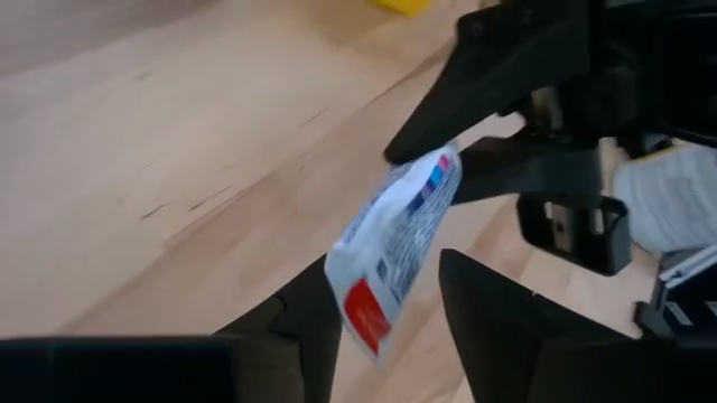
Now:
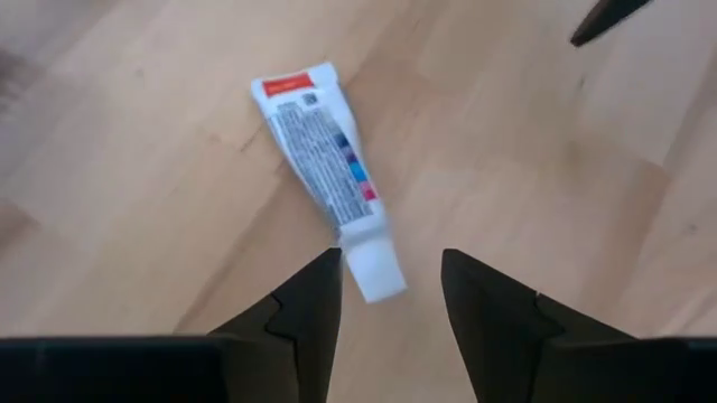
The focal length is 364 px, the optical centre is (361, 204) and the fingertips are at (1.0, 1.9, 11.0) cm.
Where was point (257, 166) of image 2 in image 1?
[152, 232]
